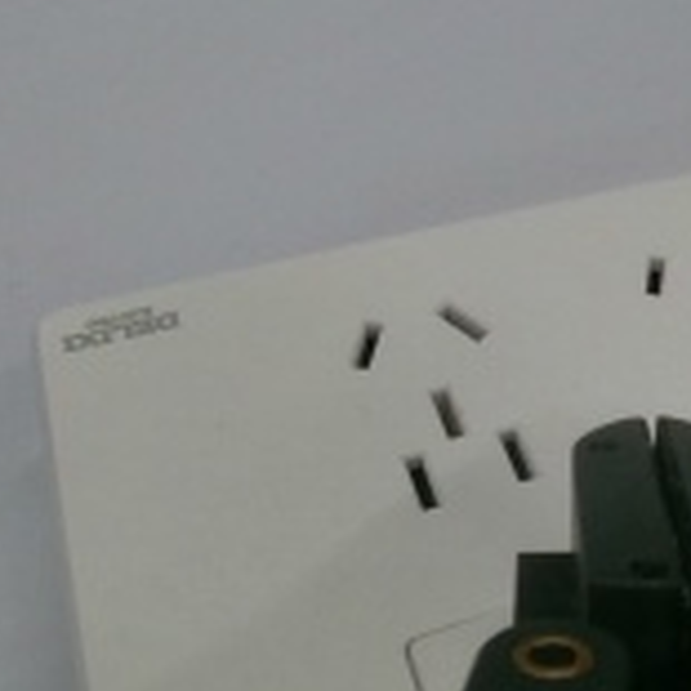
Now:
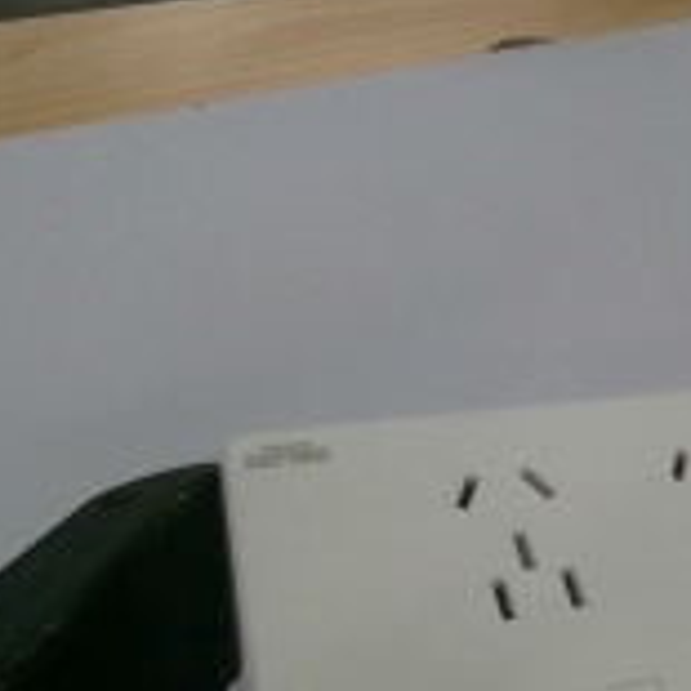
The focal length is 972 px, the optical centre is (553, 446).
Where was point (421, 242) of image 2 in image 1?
[320, 55]
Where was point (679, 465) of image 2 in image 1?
[655, 277]
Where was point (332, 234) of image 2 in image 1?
[206, 58]
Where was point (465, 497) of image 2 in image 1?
[365, 352]
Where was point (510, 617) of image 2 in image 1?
[432, 505]
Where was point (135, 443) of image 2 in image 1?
out of view
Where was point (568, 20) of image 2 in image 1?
out of view
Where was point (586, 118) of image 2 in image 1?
out of view
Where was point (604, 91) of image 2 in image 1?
out of view
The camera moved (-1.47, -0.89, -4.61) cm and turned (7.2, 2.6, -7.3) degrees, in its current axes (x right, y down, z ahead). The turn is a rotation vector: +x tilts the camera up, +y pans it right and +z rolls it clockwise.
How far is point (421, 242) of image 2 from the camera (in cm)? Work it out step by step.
Match in image 1: (320, 55)
Lens distortion: small
Without the rotation = (320, 55) rotated by (-7.2, -2.6, 7.3) degrees = (327, 159)
Parallax in x = 327 - 421 = -94 px
Pixels from centre = 327 - 553 = -226 px
Depth = (focal length · move right - pixels from centre · move ahead) / parallax = (972 · (-1.47) - (-226) · (-4.61)) / (-94) = (-1428.84 - 1041.86) / (-94) = -2470.7 / (-94) = 26.3 cm
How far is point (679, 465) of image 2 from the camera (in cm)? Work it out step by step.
Match in image 1: (655, 277)
Lens distortion: small
Without the rotation = (655, 277) rotated by (-7.2, -2.6, 7.3) degrees = (622, 412)
Parallax in x = 622 - 679 = -57 px
Pixels from centre = 622 - 553 = 69 px
Depth = (focal length · move right - pixels from centre · move ahead) / parallax = (972 · (-1.47) - 69 · (-4.61)) / (-57) = (-1428.84 - (-318.09)) / (-57) = -1110.75 / (-57) = 19.5 cm
